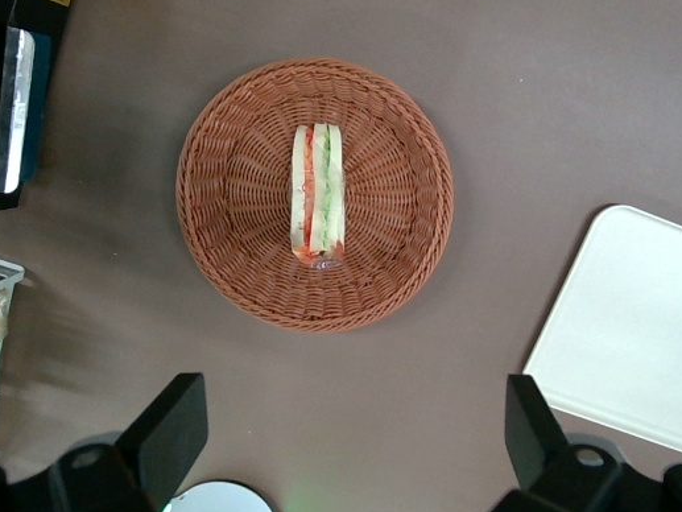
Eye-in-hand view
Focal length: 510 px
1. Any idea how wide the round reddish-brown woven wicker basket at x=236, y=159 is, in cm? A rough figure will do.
The round reddish-brown woven wicker basket at x=236, y=159: about 29 cm.
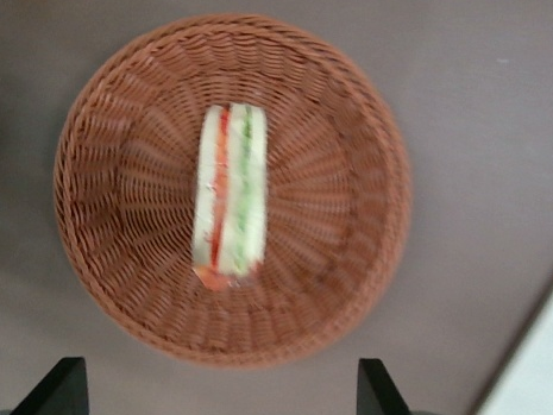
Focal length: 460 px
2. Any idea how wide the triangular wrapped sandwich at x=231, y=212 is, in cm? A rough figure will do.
The triangular wrapped sandwich at x=231, y=212: about 5 cm.
